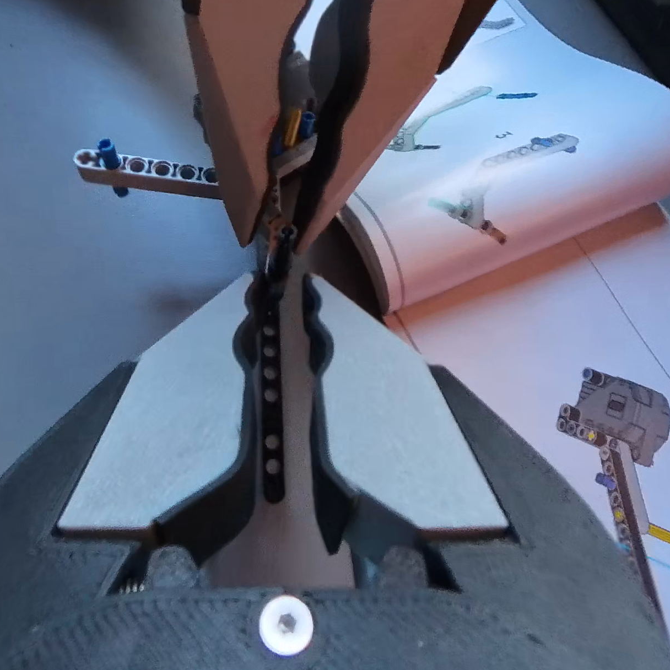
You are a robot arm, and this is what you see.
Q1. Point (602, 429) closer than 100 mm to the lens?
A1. Nope.

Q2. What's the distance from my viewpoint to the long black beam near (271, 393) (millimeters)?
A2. 164 mm.

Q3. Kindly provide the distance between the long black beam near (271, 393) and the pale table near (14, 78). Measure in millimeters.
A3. 200 mm.

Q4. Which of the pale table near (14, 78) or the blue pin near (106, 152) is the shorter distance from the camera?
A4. The blue pin.

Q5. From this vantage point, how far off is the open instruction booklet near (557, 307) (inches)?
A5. 7.3 in.

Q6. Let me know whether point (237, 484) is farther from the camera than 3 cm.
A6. Yep.

